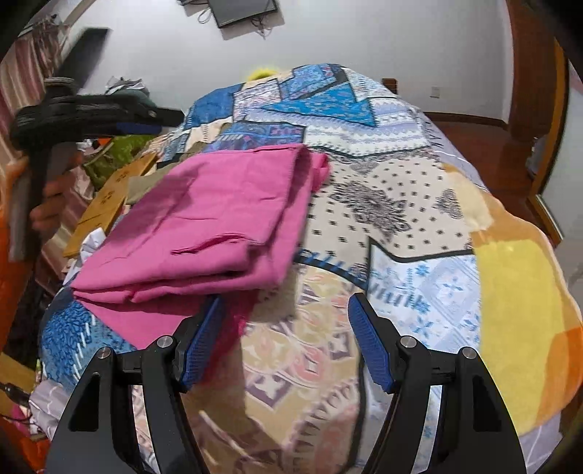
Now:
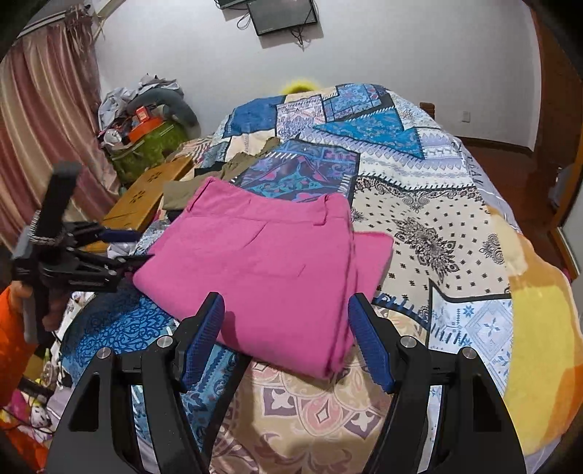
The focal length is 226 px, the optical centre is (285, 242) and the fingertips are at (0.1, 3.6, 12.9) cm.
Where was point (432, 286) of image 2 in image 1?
[373, 244]
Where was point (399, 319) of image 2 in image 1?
[321, 276]
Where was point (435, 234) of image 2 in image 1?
[384, 195]
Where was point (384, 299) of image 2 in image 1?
[303, 255]
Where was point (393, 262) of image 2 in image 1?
[322, 219]
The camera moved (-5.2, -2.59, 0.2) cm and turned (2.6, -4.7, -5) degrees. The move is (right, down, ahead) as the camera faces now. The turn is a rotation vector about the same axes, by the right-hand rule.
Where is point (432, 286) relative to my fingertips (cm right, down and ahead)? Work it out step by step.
Match in image 1: (373, 244)
Lens distortion: too large to triangulate
Depth ≈ 18.9 cm
Right of the camera ≈ 14.9 cm
Down from the camera ≈ 4.5 cm
From the fingertips = (right, down, depth) - fingertips = (14.9, 4.5, 18.9) - (0.1, 3.6, 12.9) = (14.8, 0.9, 6.0) cm
Between the fingers? no
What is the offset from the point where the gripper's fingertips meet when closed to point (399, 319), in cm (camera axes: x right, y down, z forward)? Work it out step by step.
Match in image 1: (321, 276)
Lens distortion: too large to triangulate
Depth ≈ 14.8 cm
Right of the camera ≈ 8.7 cm
Down from the camera ≈ 5.9 cm
From the fingertips = (right, down, depth) - fingertips = (8.7, 5.9, 14.8) - (0.1, 3.6, 12.9) = (8.6, 2.3, 1.9) cm
Between the fingers? no
